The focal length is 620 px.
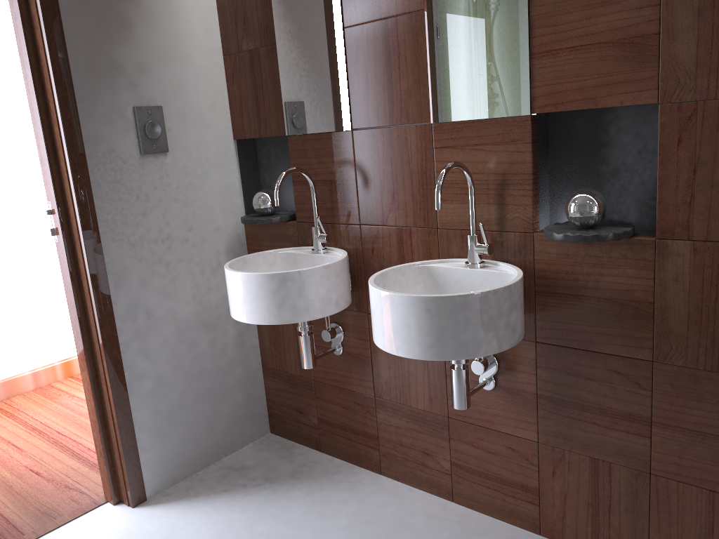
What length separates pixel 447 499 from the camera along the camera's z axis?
215 cm

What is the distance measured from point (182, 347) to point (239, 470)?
21.4 inches

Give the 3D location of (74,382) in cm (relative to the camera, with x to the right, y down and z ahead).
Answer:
(-162, 64, 355)

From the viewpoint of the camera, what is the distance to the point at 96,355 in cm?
217

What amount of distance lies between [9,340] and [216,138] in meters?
1.89

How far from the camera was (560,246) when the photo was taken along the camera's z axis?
168 centimetres

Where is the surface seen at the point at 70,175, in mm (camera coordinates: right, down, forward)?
(-929, -304, 2003)

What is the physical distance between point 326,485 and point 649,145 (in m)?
1.58

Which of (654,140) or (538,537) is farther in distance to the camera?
(538,537)

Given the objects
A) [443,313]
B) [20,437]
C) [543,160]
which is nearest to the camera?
[443,313]

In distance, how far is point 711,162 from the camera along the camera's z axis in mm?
1399

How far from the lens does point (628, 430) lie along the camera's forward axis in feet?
5.46

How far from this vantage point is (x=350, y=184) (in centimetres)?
212

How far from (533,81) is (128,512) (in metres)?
1.97

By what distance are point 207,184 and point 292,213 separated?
1.12 feet

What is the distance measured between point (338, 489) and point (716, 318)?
55.2 inches

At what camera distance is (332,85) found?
6.78 ft

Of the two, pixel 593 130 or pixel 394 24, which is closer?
pixel 593 130

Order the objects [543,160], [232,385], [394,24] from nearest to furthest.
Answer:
[543,160]
[394,24]
[232,385]

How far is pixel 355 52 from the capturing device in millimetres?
1979

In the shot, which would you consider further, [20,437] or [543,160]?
[20,437]

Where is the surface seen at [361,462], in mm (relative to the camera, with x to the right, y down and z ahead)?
(9, 741, 2394)

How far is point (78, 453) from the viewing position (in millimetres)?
2699
